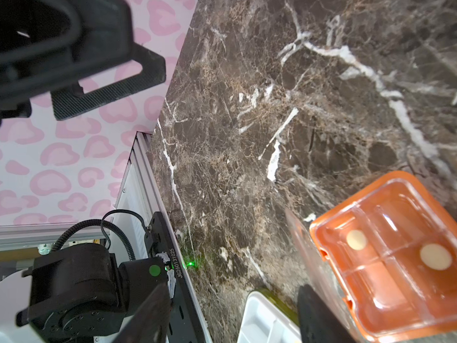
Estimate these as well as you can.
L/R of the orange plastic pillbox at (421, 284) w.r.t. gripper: right
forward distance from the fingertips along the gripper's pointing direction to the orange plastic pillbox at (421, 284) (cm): 1.1
